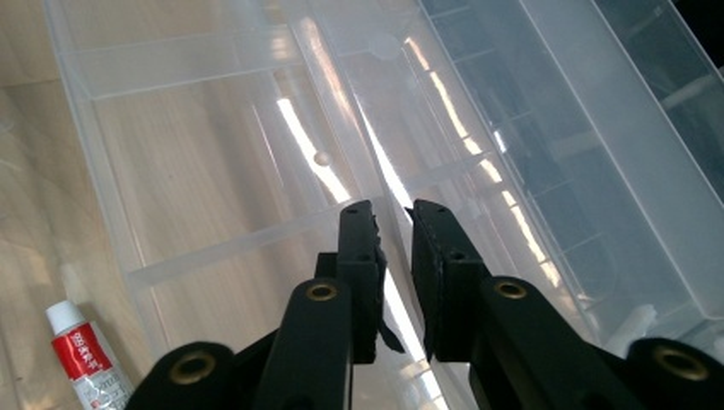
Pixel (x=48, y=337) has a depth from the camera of 221mm.
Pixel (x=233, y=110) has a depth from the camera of 286mm.
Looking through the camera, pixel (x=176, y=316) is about 238mm away.
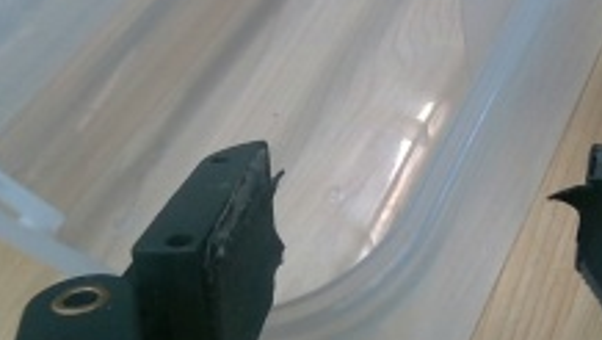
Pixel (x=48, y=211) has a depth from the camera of 271mm.
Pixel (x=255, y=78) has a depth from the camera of 281mm.
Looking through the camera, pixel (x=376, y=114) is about 249mm away.
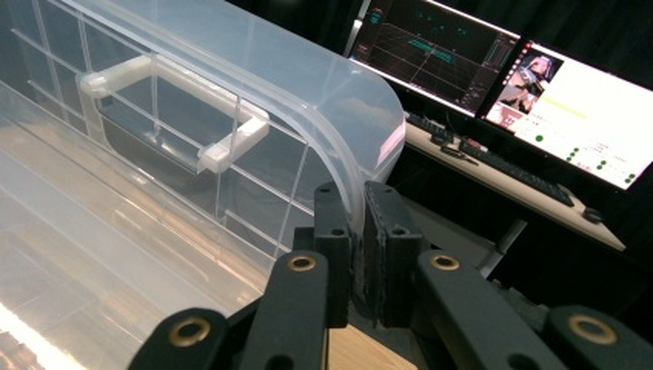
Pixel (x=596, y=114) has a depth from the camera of 1232mm.
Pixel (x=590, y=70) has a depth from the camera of 1201mm.
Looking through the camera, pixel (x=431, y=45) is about 1357mm away.
